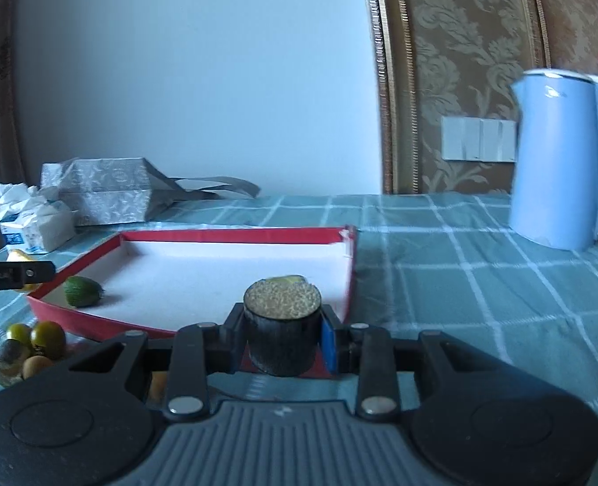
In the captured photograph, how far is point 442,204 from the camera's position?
52.0 cm

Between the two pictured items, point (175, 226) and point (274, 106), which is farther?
point (274, 106)

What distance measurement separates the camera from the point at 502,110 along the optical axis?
1.801 feet

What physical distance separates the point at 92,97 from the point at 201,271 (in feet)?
2.616

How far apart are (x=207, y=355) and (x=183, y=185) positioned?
610 mm

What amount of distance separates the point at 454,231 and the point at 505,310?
18.2cm

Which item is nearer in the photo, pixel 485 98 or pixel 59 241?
pixel 59 241

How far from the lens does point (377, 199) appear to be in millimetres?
572

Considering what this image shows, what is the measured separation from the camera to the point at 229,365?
0.303ft

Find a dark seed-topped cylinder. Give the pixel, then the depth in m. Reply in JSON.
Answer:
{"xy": [281, 330], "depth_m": 0.117}

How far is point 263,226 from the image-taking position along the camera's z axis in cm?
48.5

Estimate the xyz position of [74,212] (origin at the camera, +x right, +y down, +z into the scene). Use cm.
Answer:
(-42.6, -5.6, 52.3)

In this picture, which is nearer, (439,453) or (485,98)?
(439,453)

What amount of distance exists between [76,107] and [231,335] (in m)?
1.059

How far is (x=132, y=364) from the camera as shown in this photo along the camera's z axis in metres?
0.069

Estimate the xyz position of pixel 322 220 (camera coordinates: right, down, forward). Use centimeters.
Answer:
(3.5, -3.4, 49.2)

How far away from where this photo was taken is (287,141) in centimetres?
74.2

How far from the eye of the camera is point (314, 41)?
63.9 centimetres
